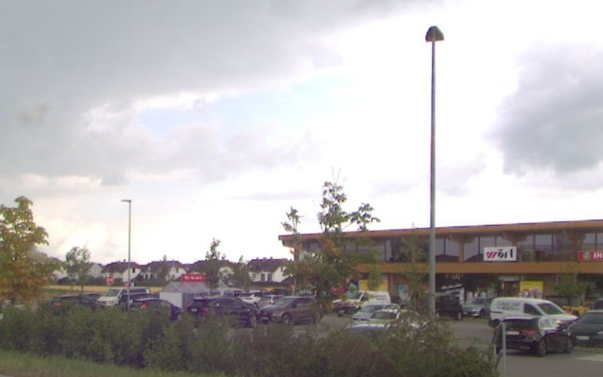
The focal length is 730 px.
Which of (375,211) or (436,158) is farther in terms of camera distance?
(436,158)

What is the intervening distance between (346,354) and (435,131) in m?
8.04

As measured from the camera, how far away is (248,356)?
41.2 ft

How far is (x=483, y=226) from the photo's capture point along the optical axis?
76739 millimetres

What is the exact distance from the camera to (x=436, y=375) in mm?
10409

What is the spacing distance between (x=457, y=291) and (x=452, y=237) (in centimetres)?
832

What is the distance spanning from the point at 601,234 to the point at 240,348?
212ft

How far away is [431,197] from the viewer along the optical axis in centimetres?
1761

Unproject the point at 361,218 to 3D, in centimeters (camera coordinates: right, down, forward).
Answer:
(119, 62, 1538)

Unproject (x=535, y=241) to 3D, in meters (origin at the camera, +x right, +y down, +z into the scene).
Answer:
(22.94, 5.25, 75.93)

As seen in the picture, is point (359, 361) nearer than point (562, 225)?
Yes

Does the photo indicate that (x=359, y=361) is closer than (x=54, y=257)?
Yes

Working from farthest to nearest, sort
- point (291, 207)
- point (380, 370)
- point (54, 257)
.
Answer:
point (54, 257) > point (291, 207) > point (380, 370)

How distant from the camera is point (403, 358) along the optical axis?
1127cm

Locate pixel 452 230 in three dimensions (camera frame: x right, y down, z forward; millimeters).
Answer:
(15517, 4335, 78847)

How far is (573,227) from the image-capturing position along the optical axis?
7110cm

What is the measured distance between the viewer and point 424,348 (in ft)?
38.8

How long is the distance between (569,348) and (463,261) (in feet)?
170

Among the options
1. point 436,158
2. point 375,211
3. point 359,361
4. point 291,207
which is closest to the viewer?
point 359,361

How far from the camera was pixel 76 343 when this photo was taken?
15.0 meters

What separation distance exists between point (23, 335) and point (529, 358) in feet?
58.8

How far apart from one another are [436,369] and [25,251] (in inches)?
638

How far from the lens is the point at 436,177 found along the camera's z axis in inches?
697
